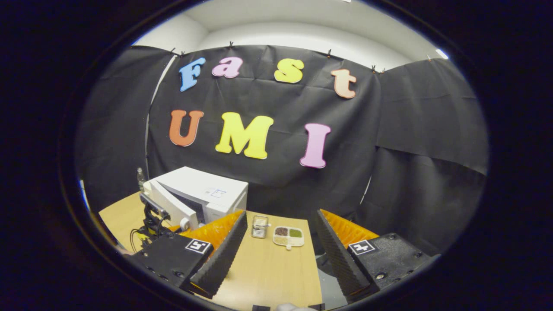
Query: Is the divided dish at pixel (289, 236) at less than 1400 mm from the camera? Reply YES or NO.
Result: YES
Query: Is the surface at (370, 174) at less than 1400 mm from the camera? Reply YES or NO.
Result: YES
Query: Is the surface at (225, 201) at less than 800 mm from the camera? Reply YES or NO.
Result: YES
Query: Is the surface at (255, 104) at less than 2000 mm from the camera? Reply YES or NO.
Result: YES
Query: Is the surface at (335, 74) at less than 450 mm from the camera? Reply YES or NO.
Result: NO
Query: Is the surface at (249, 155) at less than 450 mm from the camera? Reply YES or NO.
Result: NO
